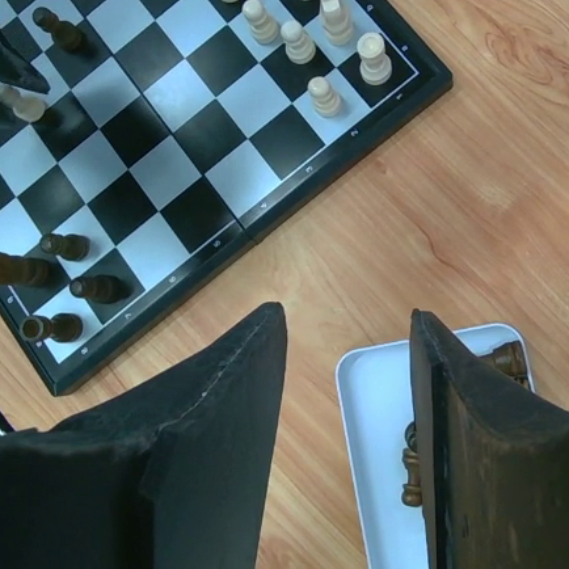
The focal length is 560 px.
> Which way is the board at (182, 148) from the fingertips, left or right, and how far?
left: 3.9 inches
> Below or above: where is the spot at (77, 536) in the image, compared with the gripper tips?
below
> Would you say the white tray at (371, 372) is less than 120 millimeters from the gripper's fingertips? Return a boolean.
false
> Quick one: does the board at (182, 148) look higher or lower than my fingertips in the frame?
higher
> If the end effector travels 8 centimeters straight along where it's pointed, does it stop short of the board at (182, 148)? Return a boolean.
true
